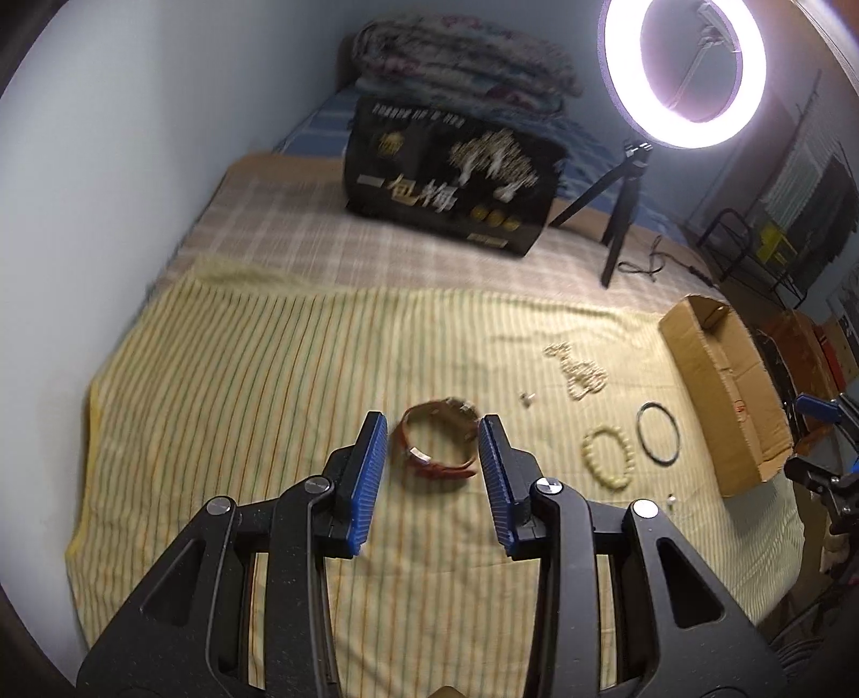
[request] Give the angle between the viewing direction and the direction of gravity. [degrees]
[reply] 36
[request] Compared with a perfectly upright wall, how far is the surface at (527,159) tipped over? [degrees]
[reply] 19
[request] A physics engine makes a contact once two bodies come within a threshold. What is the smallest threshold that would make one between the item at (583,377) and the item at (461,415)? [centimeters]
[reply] 11
